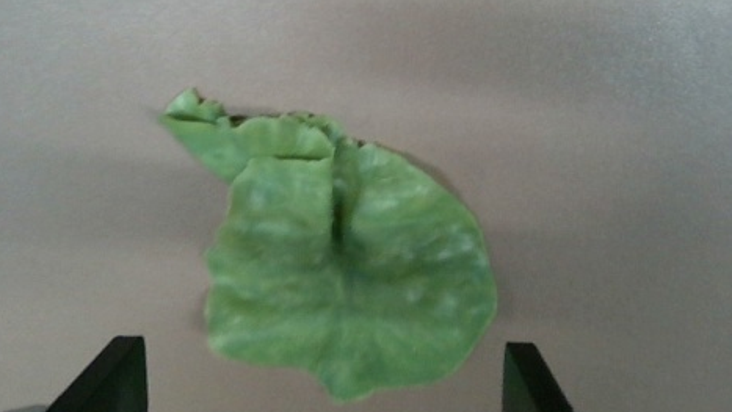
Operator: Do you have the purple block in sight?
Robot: No.
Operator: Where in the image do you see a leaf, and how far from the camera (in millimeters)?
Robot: column 342, row 260, 232 mm
